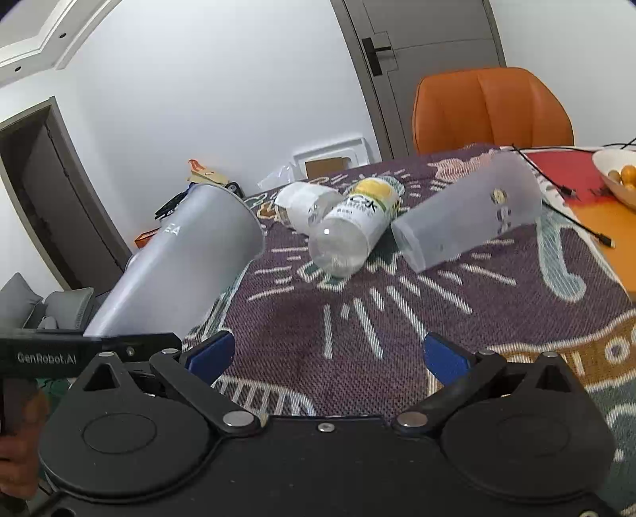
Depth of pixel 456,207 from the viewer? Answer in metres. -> 0.253
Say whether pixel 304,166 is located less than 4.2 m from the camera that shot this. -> yes
